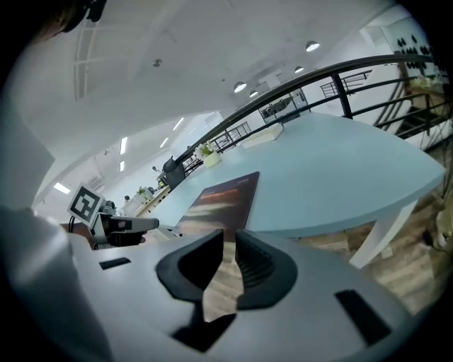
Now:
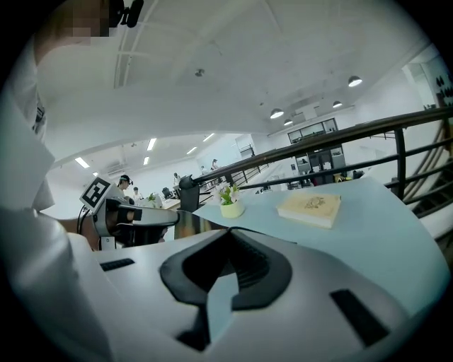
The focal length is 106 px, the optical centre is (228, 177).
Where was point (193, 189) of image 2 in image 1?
[177, 168]
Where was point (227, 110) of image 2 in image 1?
[190, 93]
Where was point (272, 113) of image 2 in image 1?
[235, 87]
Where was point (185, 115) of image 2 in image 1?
[150, 107]
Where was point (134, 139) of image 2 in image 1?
[105, 146]
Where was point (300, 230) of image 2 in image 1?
[257, 148]
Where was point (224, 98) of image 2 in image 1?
[184, 82]
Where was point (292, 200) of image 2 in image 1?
[251, 137]
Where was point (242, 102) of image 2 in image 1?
[204, 82]
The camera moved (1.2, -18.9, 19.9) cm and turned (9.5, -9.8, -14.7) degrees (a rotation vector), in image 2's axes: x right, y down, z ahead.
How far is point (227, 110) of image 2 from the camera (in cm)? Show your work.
Same point in image 1: (190, 93)
Lens distortion: too large to triangulate
Depth ≈ 363.0 cm
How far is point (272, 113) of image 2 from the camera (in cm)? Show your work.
Same point in image 1: (235, 87)
Lens distortion: too large to triangulate
Depth ≈ 345.1 cm
